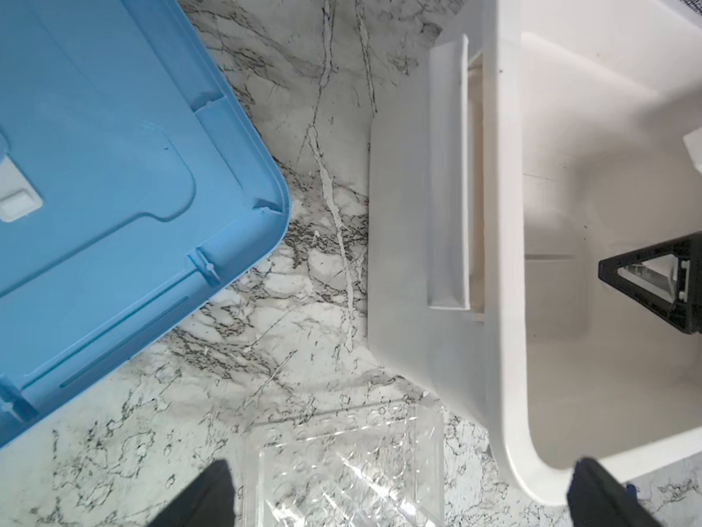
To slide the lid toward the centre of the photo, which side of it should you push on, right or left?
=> left
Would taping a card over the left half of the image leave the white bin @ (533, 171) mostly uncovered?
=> yes
